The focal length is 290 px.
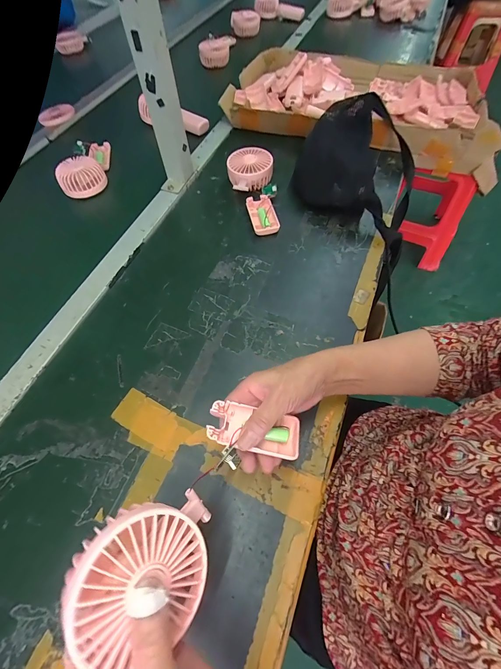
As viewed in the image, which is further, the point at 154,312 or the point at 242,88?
the point at 242,88

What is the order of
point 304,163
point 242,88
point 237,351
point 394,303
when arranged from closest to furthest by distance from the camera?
point 237,351 < point 304,163 < point 242,88 < point 394,303

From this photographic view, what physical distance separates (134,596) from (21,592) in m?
0.226

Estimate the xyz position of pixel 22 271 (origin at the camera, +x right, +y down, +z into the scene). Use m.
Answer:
(-0.576, -0.158, 0.744)

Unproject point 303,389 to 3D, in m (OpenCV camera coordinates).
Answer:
(0.052, 0.054, 0.292)

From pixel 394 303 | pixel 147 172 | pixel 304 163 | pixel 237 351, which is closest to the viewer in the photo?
pixel 237 351

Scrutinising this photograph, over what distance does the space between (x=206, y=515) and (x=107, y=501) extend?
0.515 feet

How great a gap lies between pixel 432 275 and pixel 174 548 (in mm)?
1611

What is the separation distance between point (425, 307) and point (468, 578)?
4.356 ft

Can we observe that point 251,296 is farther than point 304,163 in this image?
No

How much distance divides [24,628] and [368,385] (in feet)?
1.355

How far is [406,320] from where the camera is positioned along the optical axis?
131.5 cm

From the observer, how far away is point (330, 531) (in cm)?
38.0

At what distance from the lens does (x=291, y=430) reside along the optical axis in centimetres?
31.0

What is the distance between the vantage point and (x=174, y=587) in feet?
0.638

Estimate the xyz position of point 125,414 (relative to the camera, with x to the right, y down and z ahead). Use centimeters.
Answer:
(-16.1, 10.2, 37.8)

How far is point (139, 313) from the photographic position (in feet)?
1.498

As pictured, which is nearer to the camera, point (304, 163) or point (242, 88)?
point (304, 163)

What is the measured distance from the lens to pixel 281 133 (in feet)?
2.213

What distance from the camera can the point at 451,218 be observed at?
1.292 m

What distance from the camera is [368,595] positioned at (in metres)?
0.288

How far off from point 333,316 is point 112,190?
544 millimetres

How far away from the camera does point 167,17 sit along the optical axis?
4.538ft
